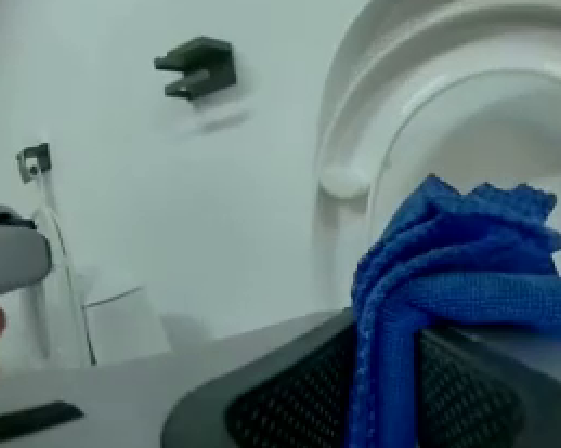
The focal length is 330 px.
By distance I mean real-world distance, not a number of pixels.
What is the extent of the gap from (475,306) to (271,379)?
57mm

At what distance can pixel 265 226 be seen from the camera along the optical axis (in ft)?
2.675

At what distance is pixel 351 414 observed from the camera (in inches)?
4.25

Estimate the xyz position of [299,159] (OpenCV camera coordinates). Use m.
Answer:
(0.039, -0.139, 0.706)

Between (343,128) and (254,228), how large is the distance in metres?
0.582

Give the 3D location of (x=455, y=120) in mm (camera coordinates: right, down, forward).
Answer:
(163, -95, 265)

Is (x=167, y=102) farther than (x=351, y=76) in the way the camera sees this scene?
Yes

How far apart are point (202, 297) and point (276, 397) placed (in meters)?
0.999

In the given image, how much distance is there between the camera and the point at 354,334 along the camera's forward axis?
0.352ft

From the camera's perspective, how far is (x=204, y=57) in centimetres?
71.9

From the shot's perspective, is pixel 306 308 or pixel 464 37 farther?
pixel 306 308

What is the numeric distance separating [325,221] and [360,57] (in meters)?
0.175

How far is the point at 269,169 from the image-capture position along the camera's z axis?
2.494ft

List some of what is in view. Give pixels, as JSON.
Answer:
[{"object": "blue cloth", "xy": [458, 278]}]

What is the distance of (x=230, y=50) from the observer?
72.5 centimetres

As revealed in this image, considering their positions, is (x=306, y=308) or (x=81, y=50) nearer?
(x=306, y=308)

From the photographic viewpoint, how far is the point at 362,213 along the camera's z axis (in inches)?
10.86

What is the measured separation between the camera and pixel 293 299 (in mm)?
833
